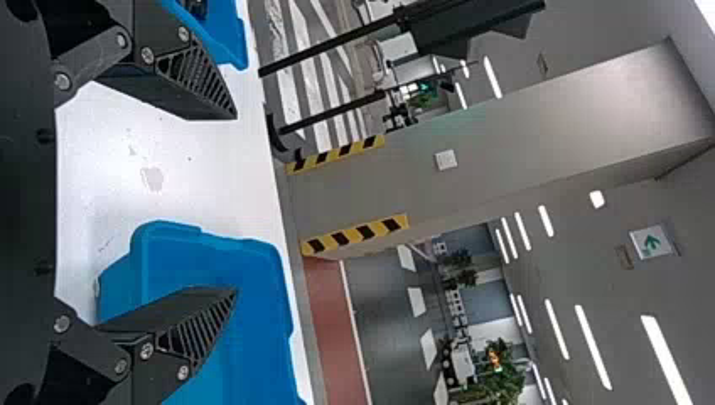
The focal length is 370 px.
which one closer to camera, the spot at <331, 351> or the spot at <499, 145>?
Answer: Pretty sure it's the spot at <499, 145>.
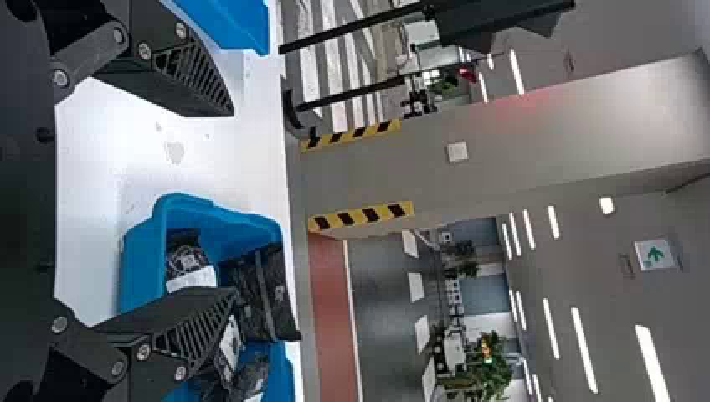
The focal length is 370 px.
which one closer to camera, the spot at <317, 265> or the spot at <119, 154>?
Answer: Pretty sure it's the spot at <119, 154>.
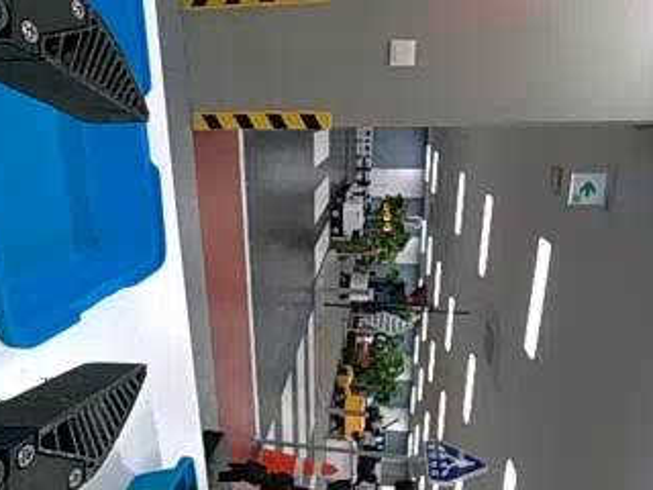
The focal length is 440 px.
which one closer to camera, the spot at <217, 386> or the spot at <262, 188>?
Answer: Pretty sure it's the spot at <217, 386>.
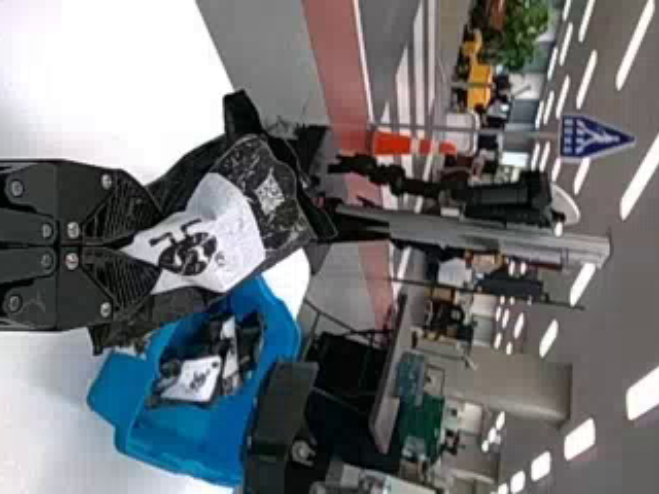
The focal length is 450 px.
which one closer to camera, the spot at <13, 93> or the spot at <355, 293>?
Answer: Pretty sure it's the spot at <13, 93>.
